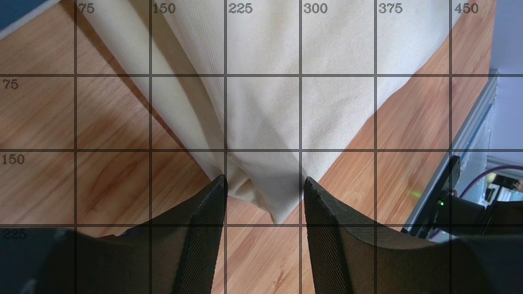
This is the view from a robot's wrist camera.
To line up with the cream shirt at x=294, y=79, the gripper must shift right.
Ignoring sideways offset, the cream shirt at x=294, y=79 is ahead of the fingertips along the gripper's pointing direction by 47 mm.
